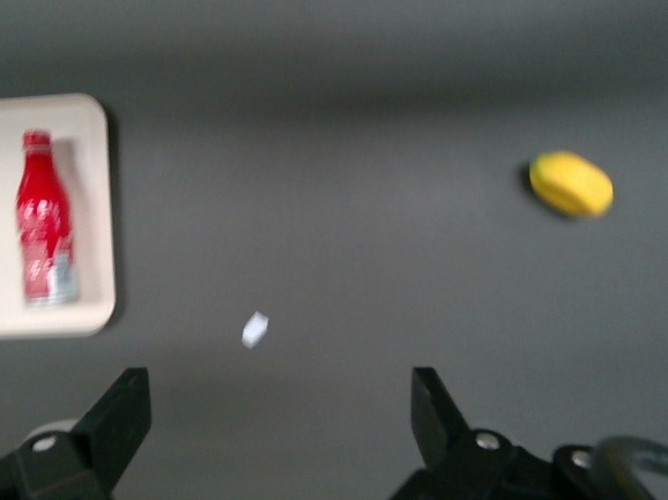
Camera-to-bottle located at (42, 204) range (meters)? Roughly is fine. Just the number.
0.48
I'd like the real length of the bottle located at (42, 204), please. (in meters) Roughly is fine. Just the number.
0.20
